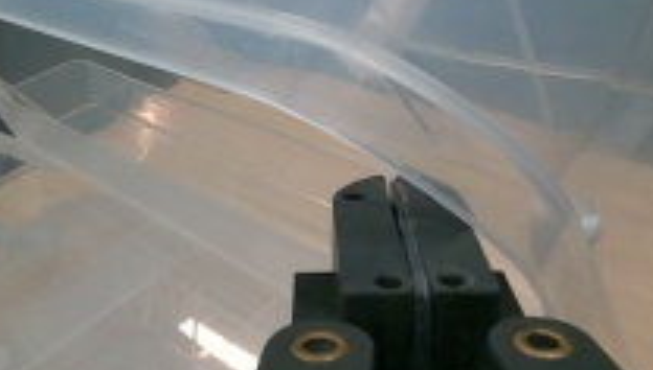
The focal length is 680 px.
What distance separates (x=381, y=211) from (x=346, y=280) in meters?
0.022

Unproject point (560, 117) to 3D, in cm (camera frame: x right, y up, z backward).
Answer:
(3.5, 1.0, -10.2)

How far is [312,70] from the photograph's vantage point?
0.086m

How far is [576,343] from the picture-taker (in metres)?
0.070

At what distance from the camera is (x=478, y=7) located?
0.307 ft

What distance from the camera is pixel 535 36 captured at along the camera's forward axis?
0.097 m

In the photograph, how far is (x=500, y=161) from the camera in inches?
3.41

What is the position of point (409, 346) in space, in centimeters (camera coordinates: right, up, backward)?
(1.0, -1.9, -8.1)

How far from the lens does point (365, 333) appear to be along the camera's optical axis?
73 mm

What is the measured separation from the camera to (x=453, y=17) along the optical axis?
9.2 cm

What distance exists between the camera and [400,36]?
0.296ft

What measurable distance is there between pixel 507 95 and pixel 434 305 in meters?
0.033

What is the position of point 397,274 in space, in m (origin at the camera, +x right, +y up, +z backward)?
(0.009, -0.011, -0.084)

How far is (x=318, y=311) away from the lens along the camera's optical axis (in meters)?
0.085
